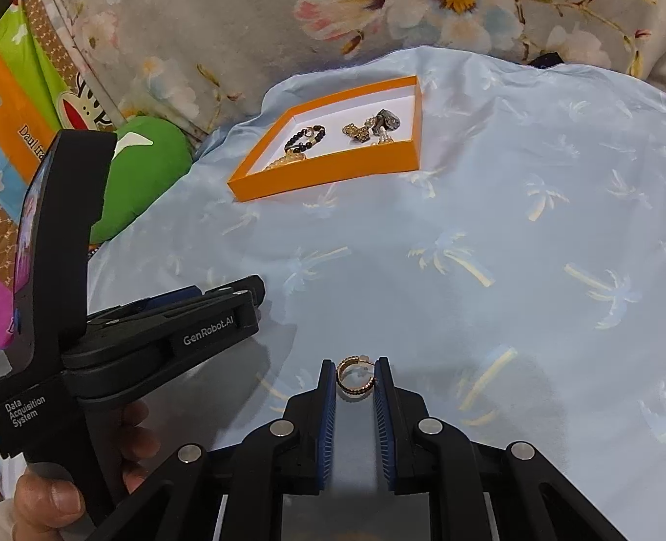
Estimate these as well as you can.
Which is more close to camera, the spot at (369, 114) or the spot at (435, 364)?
The spot at (435, 364) sits closer.
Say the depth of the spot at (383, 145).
Depth: 241 millimeters.
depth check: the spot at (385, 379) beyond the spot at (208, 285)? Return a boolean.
false
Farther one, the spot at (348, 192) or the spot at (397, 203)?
The spot at (348, 192).
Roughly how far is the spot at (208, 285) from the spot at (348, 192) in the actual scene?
Estimated: 142 millimeters.
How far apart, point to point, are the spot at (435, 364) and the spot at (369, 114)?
Around 352 millimeters.
